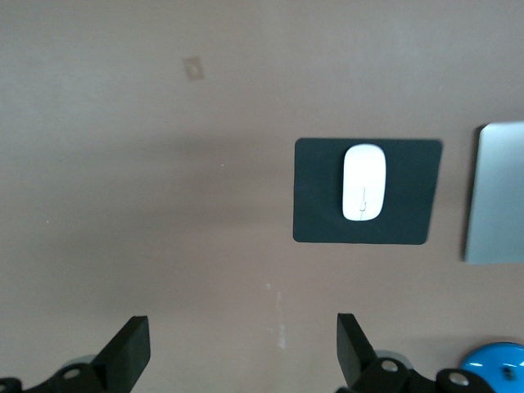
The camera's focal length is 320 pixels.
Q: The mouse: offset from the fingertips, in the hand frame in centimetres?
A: Right 14.8 cm, up 9.3 cm and forward 28.3 cm
